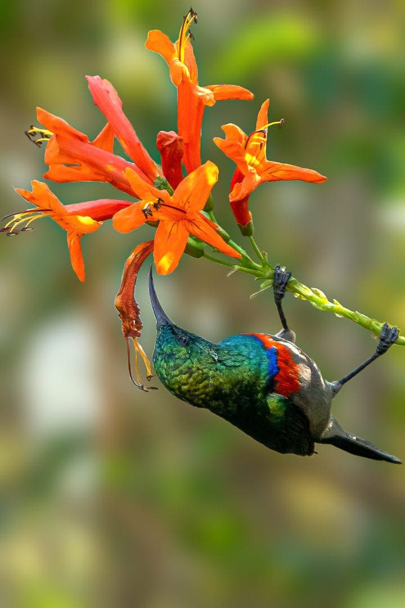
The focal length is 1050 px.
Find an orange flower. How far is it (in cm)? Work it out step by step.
Position in the image: (190, 88)
Endpoints: (186, 14), (199, 164)
Span in the image = √((199 - 186)² + (164 - 14)²) = 151 px
Real span ≈ 4.9 cm
Depth = focal length × real span / span in the image = 1050 × 4.9 / 151 = 34.1 cm
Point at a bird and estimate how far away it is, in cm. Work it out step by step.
Position in the image: (260, 382)
Endpoints: (156, 339), (400, 461)
Span in the image = √((400 - 156)² + (461 - 339)²) = 273 px
Real span ≈ 9.8 cm
Depth = focal length × real span / span in the image = 1050 × 9.8 / 273 = 37.7 cm
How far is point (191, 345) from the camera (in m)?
0.371
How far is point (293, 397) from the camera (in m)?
0.379
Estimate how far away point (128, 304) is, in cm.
35.2
